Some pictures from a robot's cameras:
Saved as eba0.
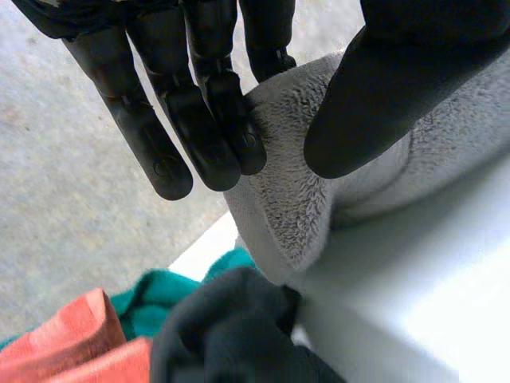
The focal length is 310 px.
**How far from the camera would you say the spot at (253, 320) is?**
17.7 centimetres

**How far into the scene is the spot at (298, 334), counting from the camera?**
25.2 centimetres

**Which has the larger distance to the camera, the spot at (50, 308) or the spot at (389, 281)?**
the spot at (50, 308)

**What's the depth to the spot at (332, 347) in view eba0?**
22.2 centimetres

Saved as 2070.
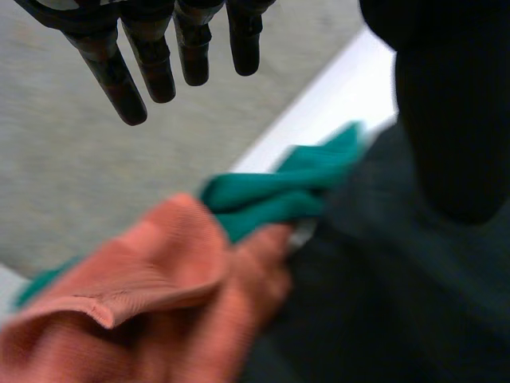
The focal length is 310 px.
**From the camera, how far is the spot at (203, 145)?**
63.2 centimetres

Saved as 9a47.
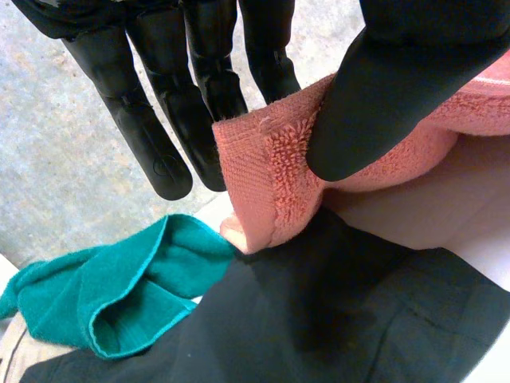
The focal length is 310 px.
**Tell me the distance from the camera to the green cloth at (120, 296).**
35.6 centimetres

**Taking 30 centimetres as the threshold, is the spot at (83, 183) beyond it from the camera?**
yep

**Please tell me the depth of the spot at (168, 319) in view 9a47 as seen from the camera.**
35.4 centimetres

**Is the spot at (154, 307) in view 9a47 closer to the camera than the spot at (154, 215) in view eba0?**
yep

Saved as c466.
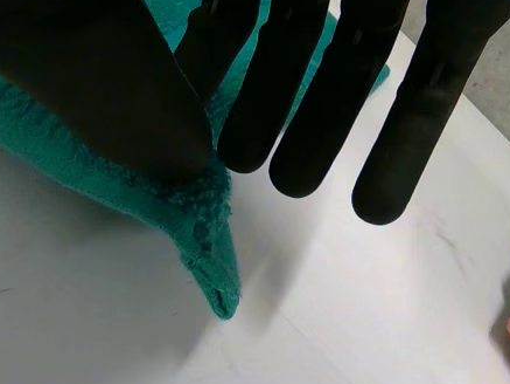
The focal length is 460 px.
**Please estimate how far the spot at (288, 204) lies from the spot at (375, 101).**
19.7 centimetres

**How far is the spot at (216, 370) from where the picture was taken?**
14.4 centimetres

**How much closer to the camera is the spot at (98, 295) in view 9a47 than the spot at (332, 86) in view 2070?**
21.6 centimetres

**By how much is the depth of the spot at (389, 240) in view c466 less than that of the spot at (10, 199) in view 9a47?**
34.9 centimetres

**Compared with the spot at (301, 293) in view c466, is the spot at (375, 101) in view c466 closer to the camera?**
nope

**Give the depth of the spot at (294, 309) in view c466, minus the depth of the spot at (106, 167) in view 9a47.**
-47.6 centimetres

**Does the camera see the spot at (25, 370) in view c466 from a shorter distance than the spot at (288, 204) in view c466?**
yep

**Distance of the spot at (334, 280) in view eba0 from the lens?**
27.4 centimetres

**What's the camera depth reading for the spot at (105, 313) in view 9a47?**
38.0 centimetres

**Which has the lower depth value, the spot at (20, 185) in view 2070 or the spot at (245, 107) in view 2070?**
the spot at (20, 185) in view 2070

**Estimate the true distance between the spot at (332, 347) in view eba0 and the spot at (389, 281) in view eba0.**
6.5 centimetres

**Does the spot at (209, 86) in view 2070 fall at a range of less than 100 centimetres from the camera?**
yep

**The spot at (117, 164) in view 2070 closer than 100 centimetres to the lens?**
yep

